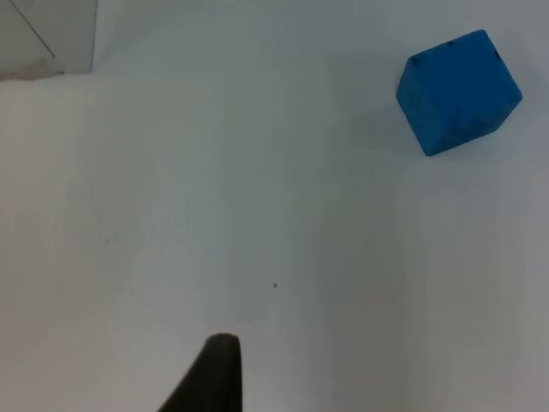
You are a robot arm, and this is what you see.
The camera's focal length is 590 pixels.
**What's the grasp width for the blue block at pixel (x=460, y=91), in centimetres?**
6.7

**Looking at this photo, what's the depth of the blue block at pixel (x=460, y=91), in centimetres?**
34.5

